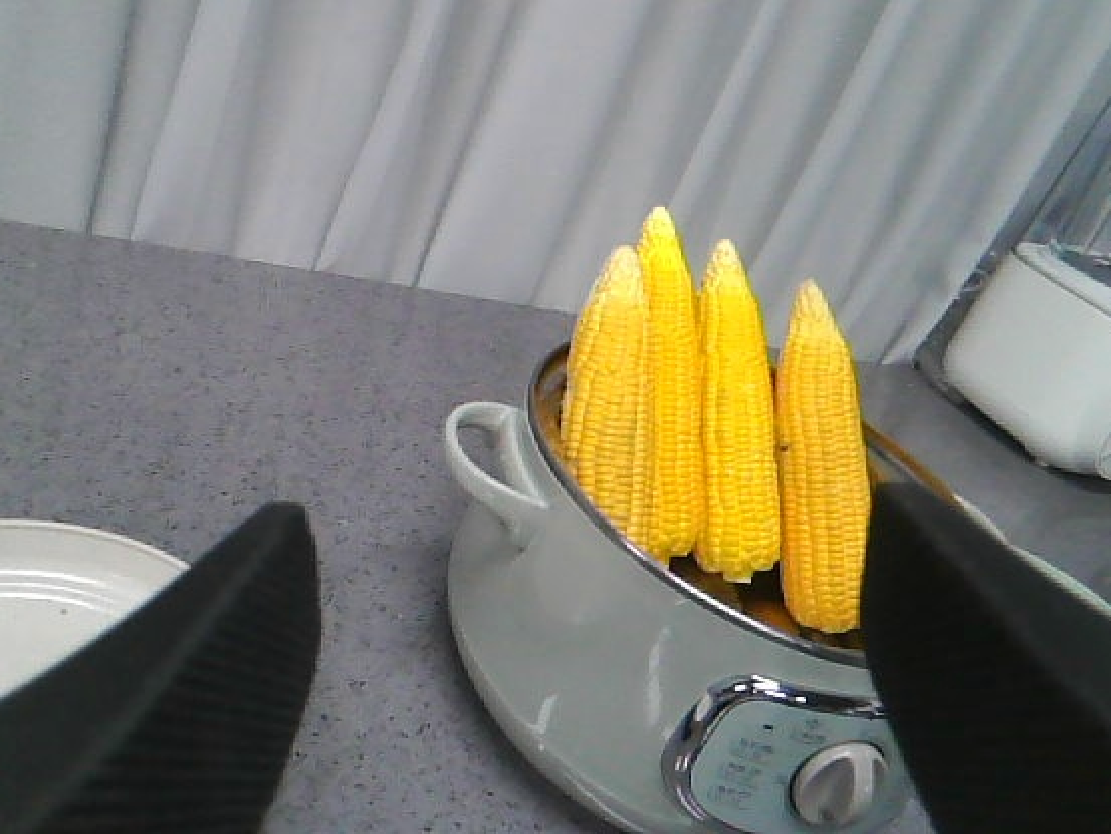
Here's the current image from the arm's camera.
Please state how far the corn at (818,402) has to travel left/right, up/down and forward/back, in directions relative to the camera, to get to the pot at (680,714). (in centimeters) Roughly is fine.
8 centimetres left, 11 centimetres down, 14 centimetres back

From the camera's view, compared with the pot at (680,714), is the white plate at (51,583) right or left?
left

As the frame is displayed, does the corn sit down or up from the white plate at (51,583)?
up

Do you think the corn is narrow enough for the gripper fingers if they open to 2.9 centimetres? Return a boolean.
false

